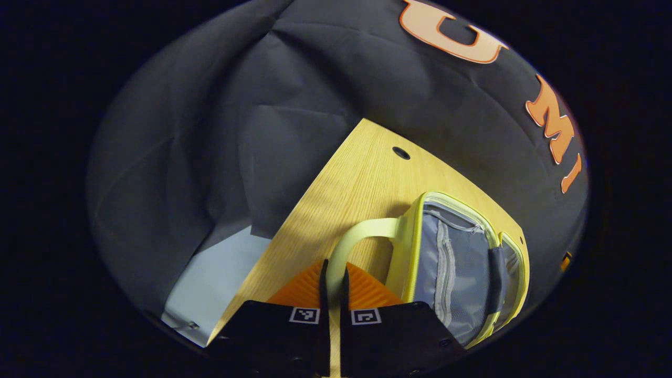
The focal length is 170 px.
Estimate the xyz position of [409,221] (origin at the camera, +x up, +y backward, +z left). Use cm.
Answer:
(-3.6, -16.9, -8.0)

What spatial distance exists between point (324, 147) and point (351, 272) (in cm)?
51.2

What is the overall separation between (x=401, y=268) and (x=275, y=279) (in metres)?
0.122

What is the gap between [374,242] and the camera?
19.5 cm

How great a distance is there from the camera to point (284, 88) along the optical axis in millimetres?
400

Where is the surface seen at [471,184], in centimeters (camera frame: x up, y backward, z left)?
(3.7, -48.2, -51.5)

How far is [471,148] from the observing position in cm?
40.4

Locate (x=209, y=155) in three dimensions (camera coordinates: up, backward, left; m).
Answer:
(0.133, -0.408, 0.394)

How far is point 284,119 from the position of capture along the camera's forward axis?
0.475m

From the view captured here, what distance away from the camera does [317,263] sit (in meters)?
0.135

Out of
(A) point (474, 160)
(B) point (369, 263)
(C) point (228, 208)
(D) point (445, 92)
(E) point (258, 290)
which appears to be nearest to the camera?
(E) point (258, 290)

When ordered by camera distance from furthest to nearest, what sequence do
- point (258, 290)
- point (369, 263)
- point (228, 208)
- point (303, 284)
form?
point (228, 208) > point (369, 263) > point (258, 290) > point (303, 284)

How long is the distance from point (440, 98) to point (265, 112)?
531 mm

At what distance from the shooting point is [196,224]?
47.0 cm

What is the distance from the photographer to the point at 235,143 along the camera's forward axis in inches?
18.69

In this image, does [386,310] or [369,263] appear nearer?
[386,310]

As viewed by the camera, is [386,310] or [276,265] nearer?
[386,310]

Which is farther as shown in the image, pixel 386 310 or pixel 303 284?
pixel 303 284

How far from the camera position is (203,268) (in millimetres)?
521

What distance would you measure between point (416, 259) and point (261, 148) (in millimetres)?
571

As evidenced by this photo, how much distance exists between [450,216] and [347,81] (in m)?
0.479

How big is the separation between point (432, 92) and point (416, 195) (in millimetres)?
346

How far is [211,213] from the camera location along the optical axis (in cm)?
54.7
